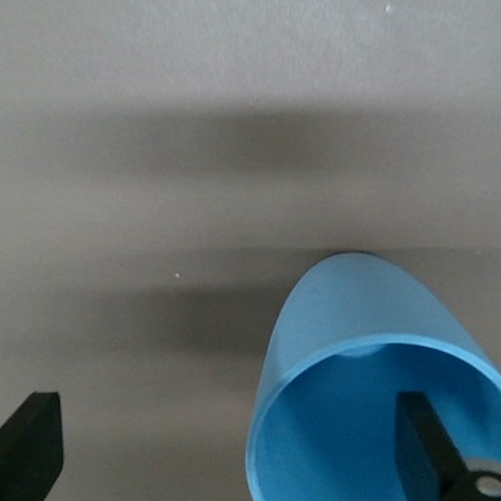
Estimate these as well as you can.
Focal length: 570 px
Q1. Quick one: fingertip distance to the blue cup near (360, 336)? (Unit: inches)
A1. 1.7 inches

